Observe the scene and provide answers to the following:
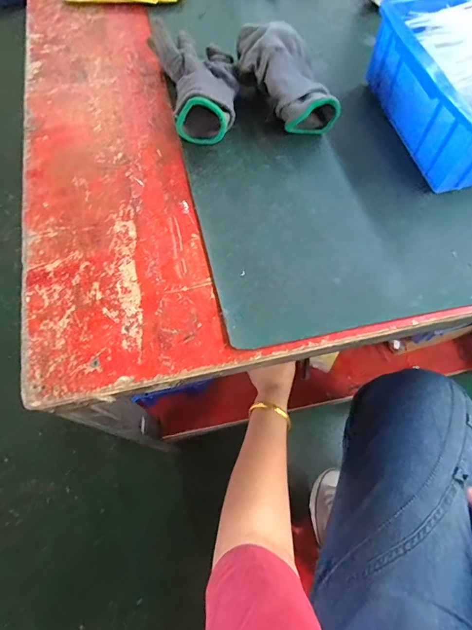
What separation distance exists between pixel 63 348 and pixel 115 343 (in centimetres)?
4.6

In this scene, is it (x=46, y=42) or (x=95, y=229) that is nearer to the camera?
(x=95, y=229)

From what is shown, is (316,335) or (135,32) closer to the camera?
(316,335)

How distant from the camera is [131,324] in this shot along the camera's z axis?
1.083 feet

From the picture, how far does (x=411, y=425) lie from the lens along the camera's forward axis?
1.411 feet

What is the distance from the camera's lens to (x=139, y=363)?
1.035 ft

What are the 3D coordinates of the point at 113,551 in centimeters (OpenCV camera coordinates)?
(-31.0, 60.0, 91.8)

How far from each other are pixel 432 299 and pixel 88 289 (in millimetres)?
323

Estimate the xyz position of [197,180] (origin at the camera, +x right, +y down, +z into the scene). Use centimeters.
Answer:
(-4.2, -14.6, 39.5)

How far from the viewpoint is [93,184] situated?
39.5 centimetres

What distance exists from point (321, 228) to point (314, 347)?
0.416 feet

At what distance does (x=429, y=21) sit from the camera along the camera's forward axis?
394mm

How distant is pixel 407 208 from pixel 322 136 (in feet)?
0.42

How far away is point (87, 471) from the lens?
990mm

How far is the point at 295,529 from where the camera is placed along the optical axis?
80.3 centimetres

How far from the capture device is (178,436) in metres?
0.67

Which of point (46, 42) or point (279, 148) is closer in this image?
point (279, 148)

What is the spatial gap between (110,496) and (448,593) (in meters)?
0.86

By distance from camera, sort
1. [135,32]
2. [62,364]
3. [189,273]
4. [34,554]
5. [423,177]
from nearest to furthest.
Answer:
1. [62,364]
2. [189,273]
3. [423,177]
4. [135,32]
5. [34,554]

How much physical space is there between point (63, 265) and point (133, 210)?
0.09 m

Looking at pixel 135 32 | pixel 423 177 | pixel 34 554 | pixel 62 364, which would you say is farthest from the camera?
pixel 34 554

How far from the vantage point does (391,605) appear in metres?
0.35

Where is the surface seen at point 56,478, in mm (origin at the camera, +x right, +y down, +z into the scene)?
(-479, 435, 965)
